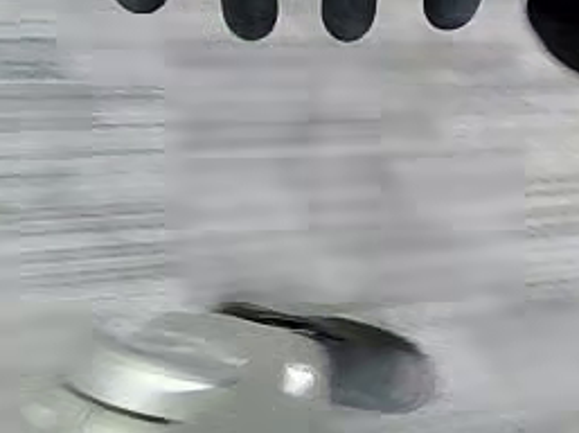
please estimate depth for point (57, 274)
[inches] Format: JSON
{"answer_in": 22.3}
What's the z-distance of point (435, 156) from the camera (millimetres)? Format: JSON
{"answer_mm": 641}
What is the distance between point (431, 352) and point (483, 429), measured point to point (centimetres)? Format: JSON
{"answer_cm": 8.5}
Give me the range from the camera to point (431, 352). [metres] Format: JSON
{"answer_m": 0.630}
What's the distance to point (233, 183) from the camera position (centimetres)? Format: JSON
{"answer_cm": 59.8}
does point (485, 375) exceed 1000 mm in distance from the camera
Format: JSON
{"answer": false}
